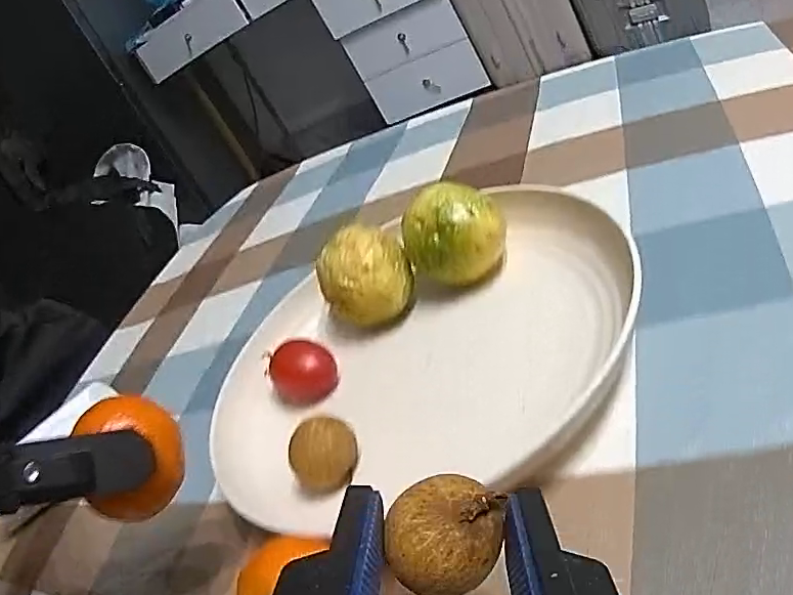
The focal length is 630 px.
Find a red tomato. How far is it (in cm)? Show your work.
Pixel: (300, 366)
Endpoints: (273, 383), (333, 357)
Size in pixels = sqrt((333 - 273)^2 + (383 - 357)^2) = 65 px
True size: about 3.1 cm
Depth = focal length * true size / size in pixels = 630 * 3.1 / 65 = 30.0 cm
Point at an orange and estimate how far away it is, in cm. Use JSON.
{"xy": [249, 588], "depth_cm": 17.6}
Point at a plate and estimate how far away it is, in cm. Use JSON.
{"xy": [493, 371], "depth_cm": 25.2}
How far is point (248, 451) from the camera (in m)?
0.269
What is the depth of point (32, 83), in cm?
181.6
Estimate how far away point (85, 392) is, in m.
0.357
